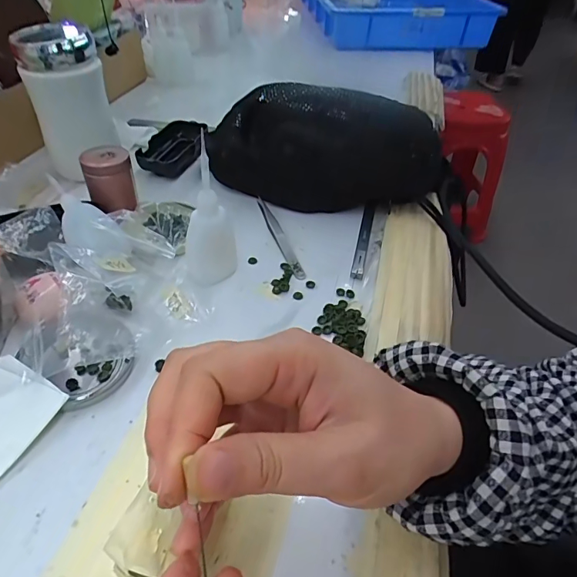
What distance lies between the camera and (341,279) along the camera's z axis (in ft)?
1.269

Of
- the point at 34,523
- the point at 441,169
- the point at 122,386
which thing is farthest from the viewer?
the point at 441,169

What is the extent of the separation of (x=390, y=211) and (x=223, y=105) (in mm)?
654

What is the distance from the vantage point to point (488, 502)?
0.193m

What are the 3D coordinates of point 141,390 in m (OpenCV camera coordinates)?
(-0.100, 0.069, 0.289)

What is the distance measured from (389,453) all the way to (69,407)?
0.221 meters

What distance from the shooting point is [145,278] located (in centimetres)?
35.1

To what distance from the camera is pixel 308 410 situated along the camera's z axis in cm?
16.3

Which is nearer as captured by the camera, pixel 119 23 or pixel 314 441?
pixel 314 441

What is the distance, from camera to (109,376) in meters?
0.300

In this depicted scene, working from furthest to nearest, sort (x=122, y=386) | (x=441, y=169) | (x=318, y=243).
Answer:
(x=441, y=169)
(x=318, y=243)
(x=122, y=386)

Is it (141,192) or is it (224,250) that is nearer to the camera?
(224,250)

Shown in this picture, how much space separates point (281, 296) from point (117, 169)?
197 millimetres

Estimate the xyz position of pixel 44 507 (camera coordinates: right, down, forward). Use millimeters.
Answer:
(-136, 122, 235)

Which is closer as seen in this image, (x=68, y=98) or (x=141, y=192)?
(x=68, y=98)

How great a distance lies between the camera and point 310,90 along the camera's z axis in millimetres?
473

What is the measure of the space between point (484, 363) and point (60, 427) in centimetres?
27.4

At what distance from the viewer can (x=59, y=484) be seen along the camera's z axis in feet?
0.802

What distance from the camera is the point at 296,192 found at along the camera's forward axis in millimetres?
474

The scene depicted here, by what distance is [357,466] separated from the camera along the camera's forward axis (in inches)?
5.90

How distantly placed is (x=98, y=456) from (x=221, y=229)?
19.0cm

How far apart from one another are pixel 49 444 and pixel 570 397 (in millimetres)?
333

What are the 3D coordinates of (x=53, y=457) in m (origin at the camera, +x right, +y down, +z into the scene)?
(-0.141, 0.102, 0.255)
